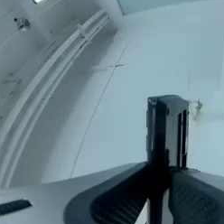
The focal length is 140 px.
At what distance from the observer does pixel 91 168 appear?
142.9 cm

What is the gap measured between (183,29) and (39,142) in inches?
119.74

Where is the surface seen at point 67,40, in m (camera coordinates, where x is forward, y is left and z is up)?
(2.113, 0.776, 1.108)

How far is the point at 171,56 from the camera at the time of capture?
65.85 inches

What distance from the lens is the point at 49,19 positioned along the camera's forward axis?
106.56 inches

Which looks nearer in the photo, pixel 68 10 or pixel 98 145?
pixel 98 145

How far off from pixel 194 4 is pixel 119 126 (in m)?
2.67

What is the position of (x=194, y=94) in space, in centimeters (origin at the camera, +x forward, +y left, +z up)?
(120.6, -83.2, 17.2)

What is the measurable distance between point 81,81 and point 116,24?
1.78 meters

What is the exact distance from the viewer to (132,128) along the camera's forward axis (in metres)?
1.41

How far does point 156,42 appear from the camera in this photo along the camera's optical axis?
2.02m

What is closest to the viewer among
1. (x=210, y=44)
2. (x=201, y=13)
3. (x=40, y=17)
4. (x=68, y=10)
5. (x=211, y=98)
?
(x=211, y=98)

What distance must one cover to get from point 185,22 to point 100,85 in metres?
1.98

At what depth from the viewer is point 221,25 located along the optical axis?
1.48m

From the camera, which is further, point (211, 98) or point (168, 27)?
point (168, 27)

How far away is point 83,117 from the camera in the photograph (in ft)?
6.24

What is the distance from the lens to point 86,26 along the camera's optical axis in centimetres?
238.3
